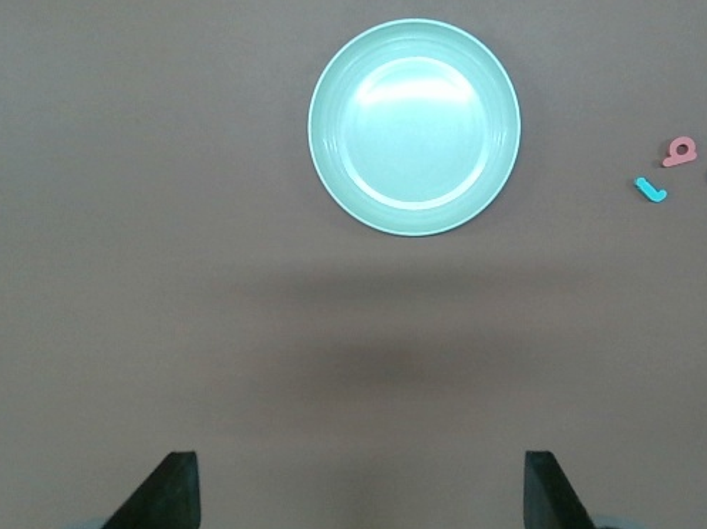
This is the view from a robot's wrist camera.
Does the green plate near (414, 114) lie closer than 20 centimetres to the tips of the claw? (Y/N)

N.

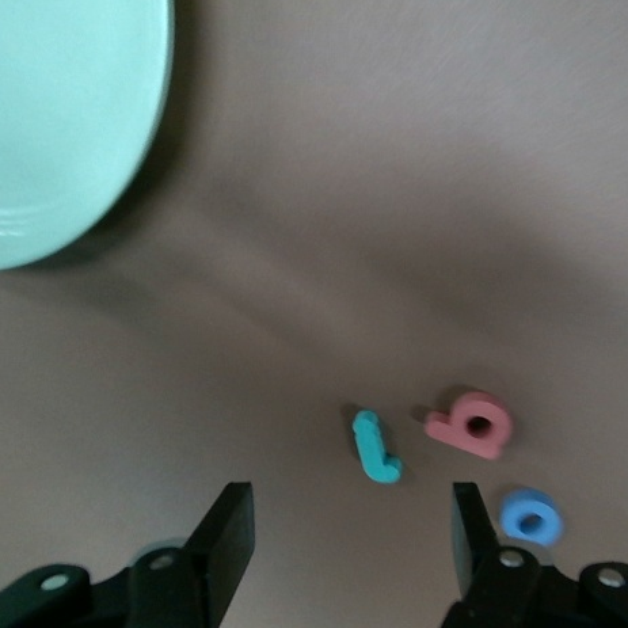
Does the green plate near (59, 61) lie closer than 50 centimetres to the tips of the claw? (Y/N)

Y.

